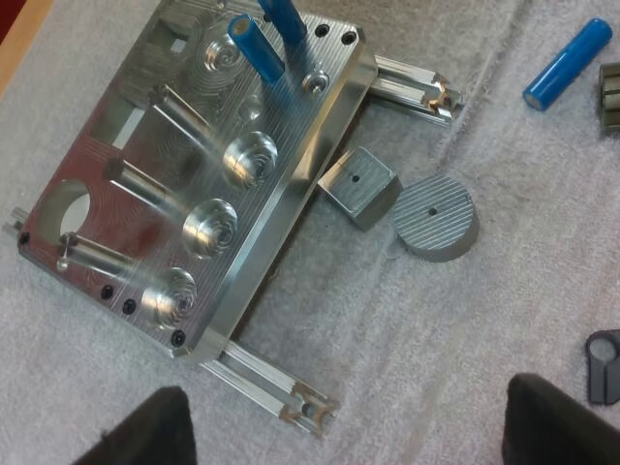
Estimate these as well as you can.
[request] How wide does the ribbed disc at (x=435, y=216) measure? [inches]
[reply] The width across the ribbed disc at (x=435, y=216) works out to 1.9 inches.
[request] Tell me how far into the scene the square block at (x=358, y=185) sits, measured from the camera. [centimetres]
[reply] Relative to the camera, the square block at (x=358, y=185) sits at a depth of 38.8 centimetres.
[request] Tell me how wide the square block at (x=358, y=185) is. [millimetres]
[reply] The true width of the square block at (x=358, y=185) is 48 millimetres.
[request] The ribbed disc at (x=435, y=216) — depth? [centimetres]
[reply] The camera is separated from the ribbed disc at (x=435, y=216) by 36.3 centimetres.
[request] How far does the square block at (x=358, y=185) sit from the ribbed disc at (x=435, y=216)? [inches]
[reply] The distance separating the ribbed disc at (x=435, y=216) and the square block at (x=358, y=185) is roughly 2.2 inches.
